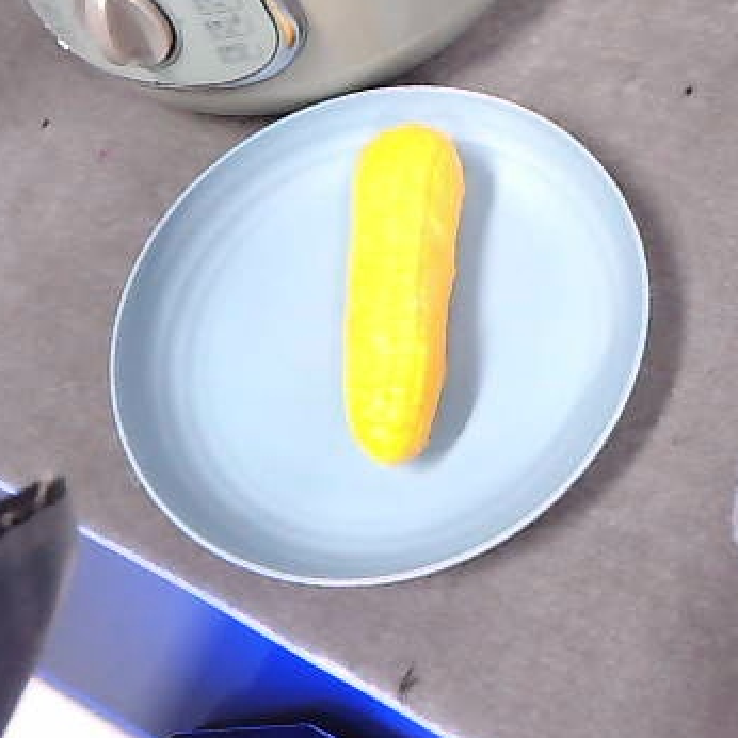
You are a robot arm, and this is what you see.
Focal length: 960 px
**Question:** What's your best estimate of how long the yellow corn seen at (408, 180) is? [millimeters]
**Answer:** 130

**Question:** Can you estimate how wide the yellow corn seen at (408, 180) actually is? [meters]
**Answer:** 0.036

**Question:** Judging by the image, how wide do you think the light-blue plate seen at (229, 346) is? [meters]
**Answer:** 0.202

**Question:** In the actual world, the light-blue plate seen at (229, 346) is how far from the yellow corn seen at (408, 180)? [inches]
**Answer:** 3.9

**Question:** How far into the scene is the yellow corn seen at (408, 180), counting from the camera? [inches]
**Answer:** 14.0

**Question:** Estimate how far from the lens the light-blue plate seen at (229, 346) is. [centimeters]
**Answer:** 38.2

